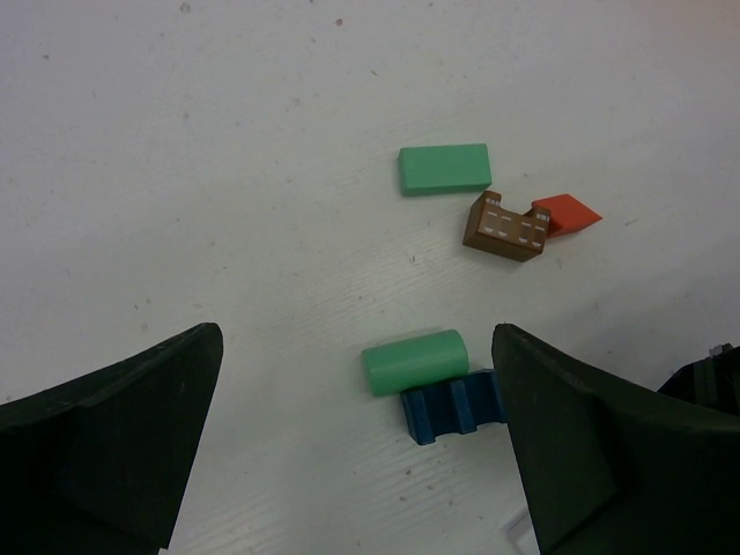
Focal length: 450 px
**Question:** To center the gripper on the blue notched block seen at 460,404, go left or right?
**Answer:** right

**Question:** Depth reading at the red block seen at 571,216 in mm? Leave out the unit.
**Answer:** 294

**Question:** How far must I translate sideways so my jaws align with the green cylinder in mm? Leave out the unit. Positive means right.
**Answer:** 42

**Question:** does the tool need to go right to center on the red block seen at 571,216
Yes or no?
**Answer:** Yes.

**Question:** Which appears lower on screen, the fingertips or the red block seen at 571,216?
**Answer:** The fingertips.

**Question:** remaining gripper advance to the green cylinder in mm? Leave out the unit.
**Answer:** 61

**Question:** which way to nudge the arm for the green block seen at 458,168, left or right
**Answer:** right

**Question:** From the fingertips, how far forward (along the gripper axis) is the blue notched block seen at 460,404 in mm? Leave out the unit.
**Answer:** 38

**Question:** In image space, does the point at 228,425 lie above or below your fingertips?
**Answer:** Below.

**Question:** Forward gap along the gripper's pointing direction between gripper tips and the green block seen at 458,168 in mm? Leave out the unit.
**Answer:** 174

